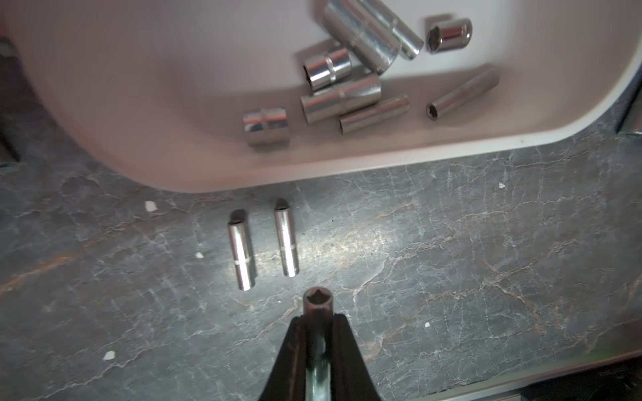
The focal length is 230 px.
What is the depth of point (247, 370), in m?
0.186
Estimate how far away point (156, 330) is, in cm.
16.9
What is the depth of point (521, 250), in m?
0.195
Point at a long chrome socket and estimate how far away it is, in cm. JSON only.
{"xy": [351, 95], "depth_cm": 13.2}
